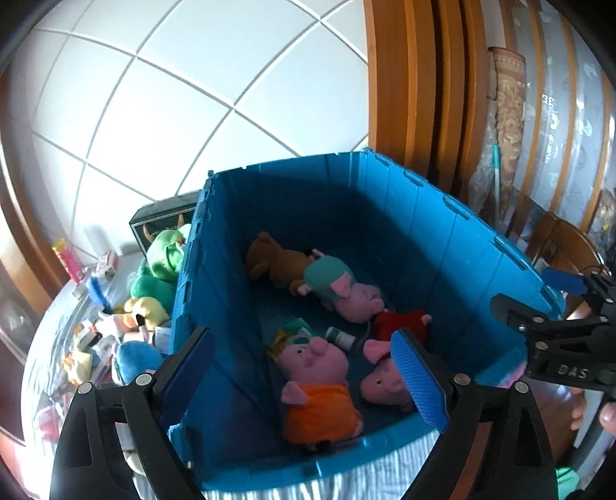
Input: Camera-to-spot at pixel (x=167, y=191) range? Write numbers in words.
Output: seventy-three centimetres
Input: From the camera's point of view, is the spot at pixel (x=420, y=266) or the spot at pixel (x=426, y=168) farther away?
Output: the spot at pixel (x=426, y=168)
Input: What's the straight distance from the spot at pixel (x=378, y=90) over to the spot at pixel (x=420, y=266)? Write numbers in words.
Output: fifty-five centimetres
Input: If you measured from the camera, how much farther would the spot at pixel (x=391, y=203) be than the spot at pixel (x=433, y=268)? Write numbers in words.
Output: ten centimetres
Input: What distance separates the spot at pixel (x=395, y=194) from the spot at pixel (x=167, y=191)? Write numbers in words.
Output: seventy-four centimetres
